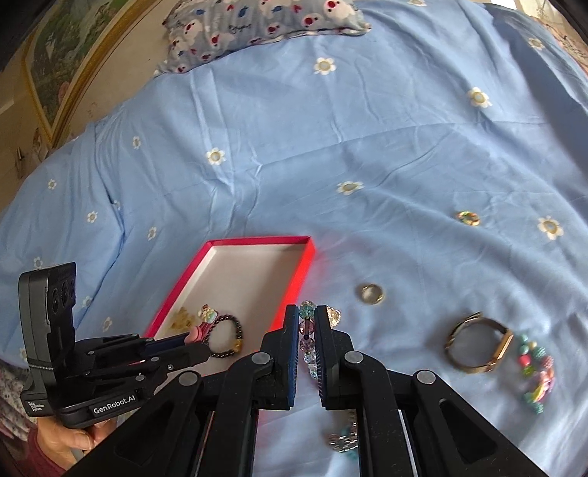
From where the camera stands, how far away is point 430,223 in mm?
261

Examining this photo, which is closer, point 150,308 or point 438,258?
point 438,258

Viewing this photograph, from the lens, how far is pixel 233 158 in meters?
0.52

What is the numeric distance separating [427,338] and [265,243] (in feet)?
0.86

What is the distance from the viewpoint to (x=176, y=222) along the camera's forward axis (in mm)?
603

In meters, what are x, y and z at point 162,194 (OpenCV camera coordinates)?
(-0.392, -0.133, 0.620)

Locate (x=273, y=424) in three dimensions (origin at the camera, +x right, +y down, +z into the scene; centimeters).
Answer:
(-2.1, 17.1, 16.9)

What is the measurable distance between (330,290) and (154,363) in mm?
202

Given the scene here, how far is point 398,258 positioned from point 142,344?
11.07 inches

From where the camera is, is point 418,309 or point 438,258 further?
point 438,258

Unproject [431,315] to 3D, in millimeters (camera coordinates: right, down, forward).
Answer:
(133, 73, 194)

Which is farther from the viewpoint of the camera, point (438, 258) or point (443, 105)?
point (443, 105)

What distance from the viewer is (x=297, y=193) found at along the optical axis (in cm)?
44.4

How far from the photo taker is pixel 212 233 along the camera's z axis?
1.689 feet

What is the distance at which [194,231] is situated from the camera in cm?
55.3

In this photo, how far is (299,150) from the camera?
1.573ft

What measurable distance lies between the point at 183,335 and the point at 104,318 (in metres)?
0.50

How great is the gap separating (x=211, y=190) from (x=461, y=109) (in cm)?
58.2

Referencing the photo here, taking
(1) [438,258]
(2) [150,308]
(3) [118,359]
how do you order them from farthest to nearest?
(2) [150,308] → (1) [438,258] → (3) [118,359]

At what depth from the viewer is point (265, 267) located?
345 millimetres

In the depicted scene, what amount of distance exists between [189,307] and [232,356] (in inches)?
5.56

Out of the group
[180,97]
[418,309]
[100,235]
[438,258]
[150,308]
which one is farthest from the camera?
[100,235]

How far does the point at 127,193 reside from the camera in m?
0.68
